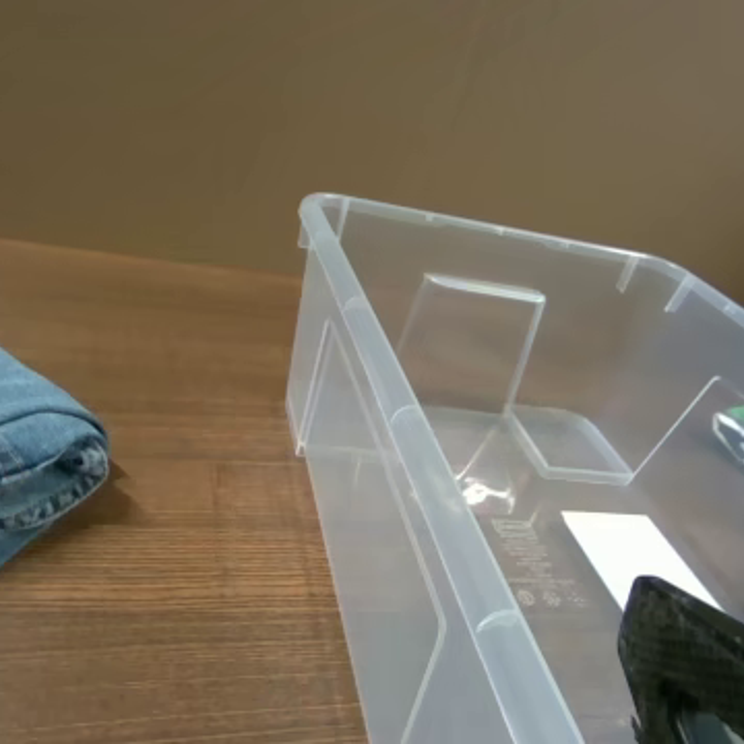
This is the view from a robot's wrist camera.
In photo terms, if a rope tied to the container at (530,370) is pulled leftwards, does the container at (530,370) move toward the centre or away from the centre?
toward the centre
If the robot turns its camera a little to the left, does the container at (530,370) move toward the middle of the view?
no
